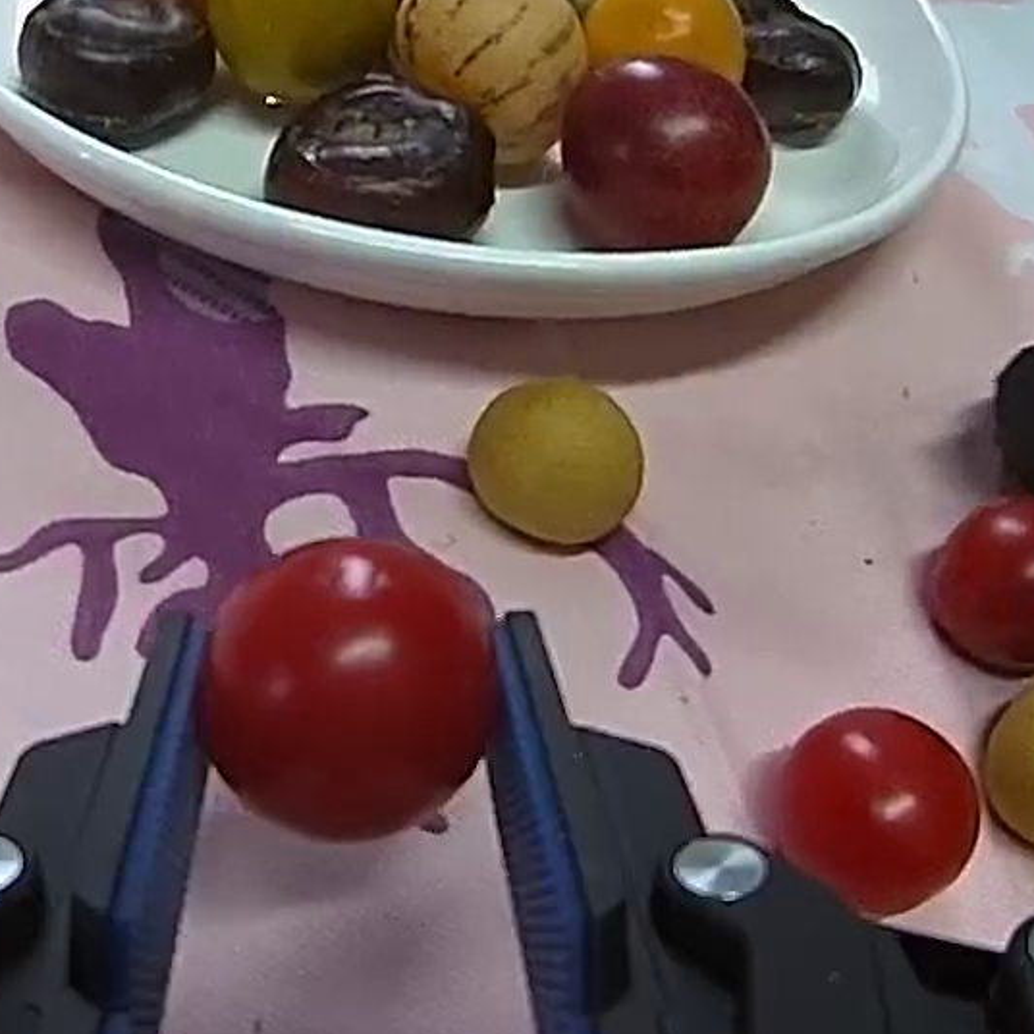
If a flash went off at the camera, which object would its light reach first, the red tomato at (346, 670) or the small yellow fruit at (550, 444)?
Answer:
the red tomato
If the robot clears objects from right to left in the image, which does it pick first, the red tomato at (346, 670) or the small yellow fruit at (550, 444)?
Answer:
the small yellow fruit
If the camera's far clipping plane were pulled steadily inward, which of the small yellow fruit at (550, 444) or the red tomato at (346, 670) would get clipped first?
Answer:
the small yellow fruit
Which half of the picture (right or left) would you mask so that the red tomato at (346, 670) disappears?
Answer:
left
